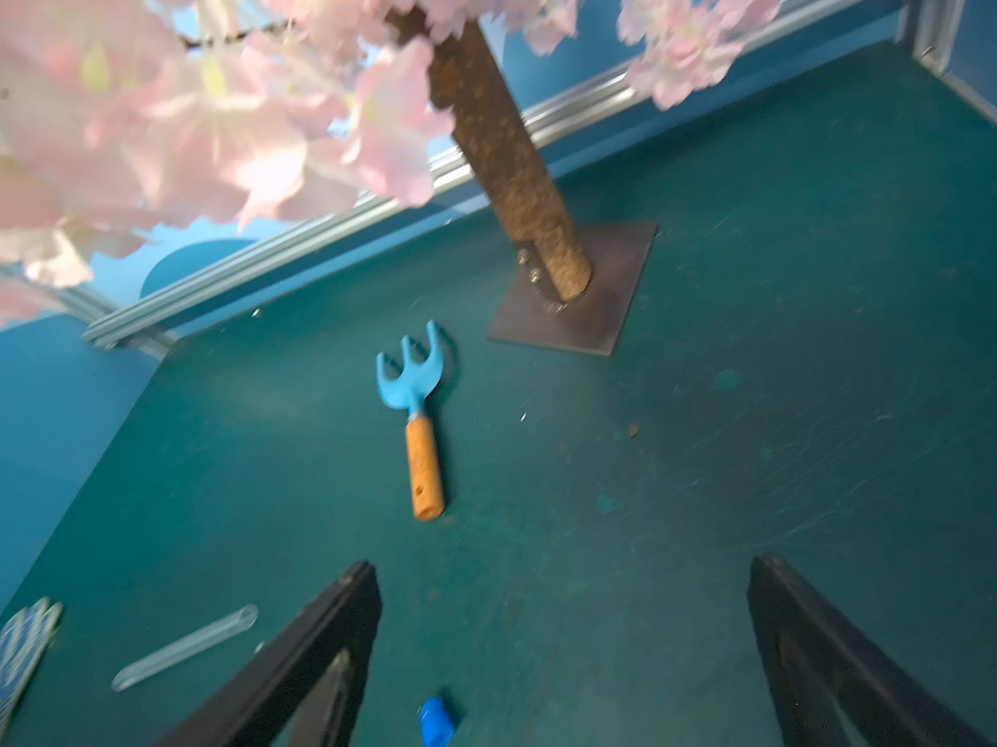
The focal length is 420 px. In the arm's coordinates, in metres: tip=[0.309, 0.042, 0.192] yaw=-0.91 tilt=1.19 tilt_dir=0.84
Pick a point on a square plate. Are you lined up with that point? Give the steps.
Square plate: at (601, 309)
Going straight down, the gripper lands at: (688, 664)
Offset right in the image ≈ -0.030 m
Offset up in the image ≈ 0.246 m
Image right, in the arm's axes = (cos(yaw), sin(yaw)) = (cos(-0.91), sin(-0.91)) = (0.614, -0.790)
Image up, in the arm's axes = (-sin(yaw), cos(yaw)) = (0.790, 0.614)
Move = offset right × image right + offset up × image up = -0.030 × (0.614, -0.790) + 0.246 × (0.790, 0.614) = (0.176, 0.175) m
New position = tip + move = (0.309, 0.042) + (0.176, 0.175) = (0.485, 0.217) m
Length of the move = √(0.176² + 0.175²) = 0.248 m
Lined up (within 0.02 m)? 0.248 ≥ 0.02, so no
